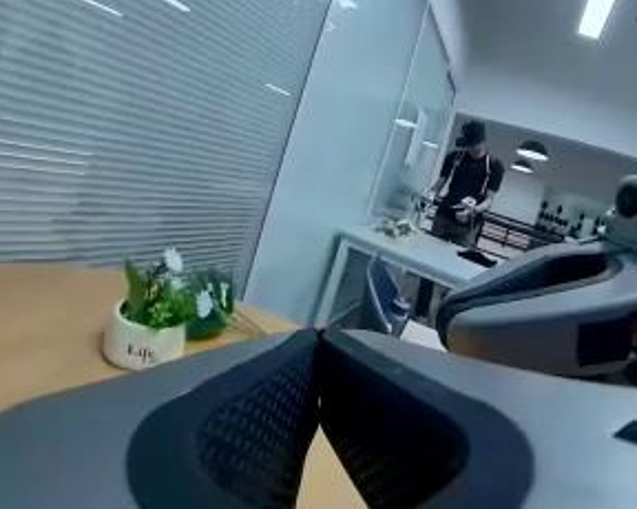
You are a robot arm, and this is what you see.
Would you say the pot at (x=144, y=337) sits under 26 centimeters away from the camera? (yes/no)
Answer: no
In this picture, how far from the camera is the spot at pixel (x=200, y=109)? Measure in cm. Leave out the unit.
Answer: 85.1
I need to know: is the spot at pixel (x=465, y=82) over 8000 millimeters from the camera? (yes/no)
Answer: no
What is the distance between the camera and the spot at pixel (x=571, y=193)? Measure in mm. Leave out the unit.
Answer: 4361
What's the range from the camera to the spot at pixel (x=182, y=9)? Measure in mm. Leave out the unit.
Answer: 656
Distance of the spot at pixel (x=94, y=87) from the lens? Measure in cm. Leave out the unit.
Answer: 58.2
